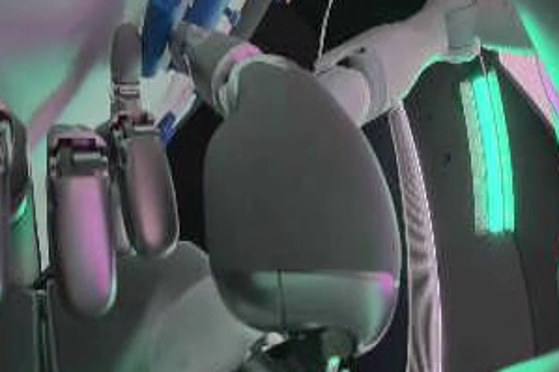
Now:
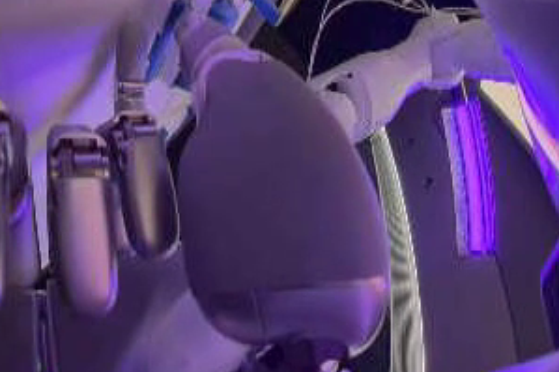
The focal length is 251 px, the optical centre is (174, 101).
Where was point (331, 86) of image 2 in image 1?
[343, 62]
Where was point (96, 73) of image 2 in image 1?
[85, 67]
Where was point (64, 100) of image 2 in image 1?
[53, 96]
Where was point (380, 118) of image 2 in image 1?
[395, 95]
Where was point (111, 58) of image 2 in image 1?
[103, 55]
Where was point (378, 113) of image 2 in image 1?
[393, 89]
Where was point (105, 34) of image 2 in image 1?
[90, 27]
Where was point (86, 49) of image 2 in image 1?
[71, 44]
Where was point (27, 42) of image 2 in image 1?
[4, 45]
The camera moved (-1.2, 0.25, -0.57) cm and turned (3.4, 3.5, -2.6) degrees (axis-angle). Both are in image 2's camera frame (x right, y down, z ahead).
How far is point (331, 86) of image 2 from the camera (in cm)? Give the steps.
In image 1: (343, 62)
Lens distortion: too large to triangulate
Estimated depth ~ 37.1 cm
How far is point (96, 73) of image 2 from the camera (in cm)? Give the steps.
In image 1: (85, 67)
Lens distortion: too large to triangulate
Estimated depth ~ 12.8 cm
